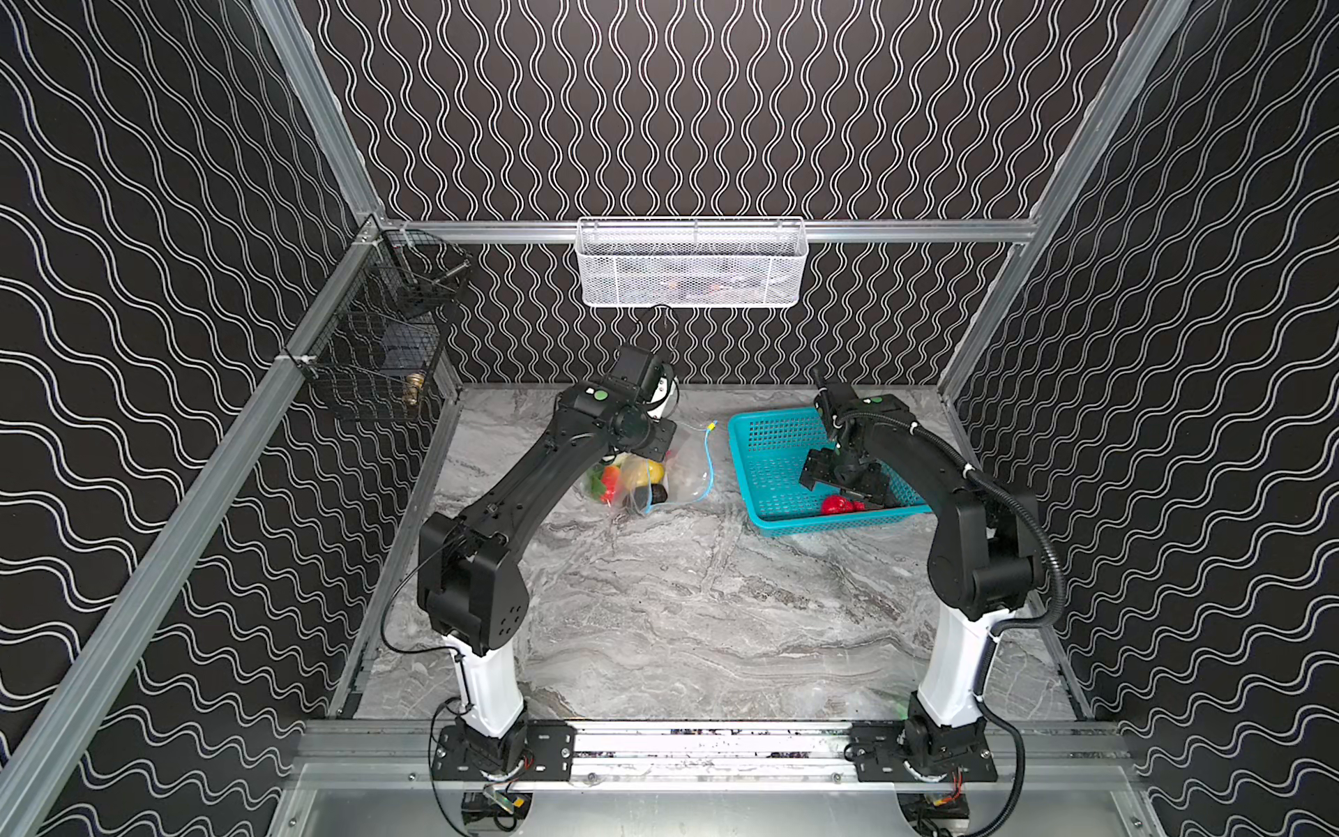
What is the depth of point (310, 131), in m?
0.800
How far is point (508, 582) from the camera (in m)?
0.484
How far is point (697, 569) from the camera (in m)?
0.948
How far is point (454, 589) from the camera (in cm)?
50.8
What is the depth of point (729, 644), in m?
0.865
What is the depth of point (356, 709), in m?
0.804
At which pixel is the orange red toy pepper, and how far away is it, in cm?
(611, 483), 98.4 cm
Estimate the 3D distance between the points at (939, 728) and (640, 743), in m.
0.412
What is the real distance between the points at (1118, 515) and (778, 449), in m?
0.550
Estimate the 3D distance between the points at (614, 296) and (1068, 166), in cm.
78.1
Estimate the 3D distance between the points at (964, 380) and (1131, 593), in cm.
58.3
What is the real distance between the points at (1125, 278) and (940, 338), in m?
0.394
